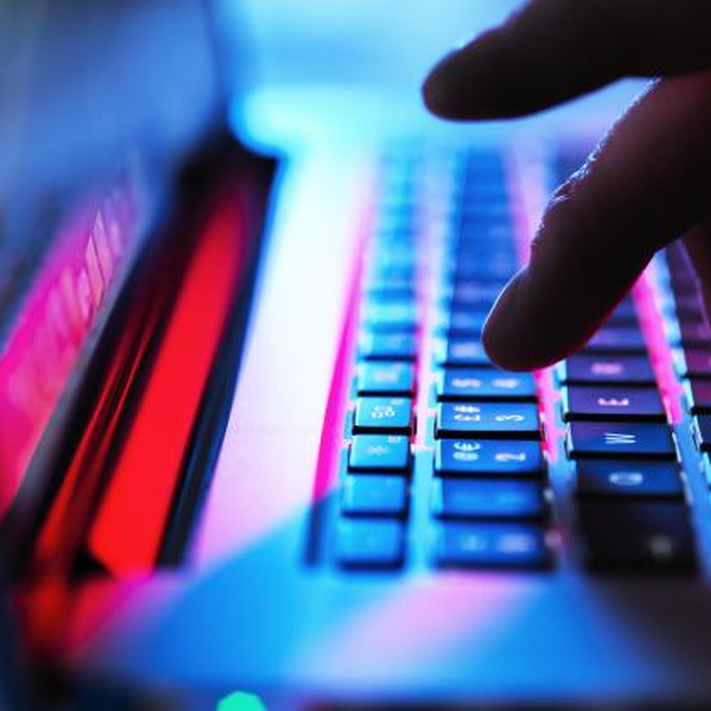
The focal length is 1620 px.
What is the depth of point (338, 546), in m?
0.217
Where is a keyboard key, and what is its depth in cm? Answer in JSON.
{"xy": [637, 536], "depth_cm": 21.6}
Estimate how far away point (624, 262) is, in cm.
22.0
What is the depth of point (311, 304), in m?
0.280
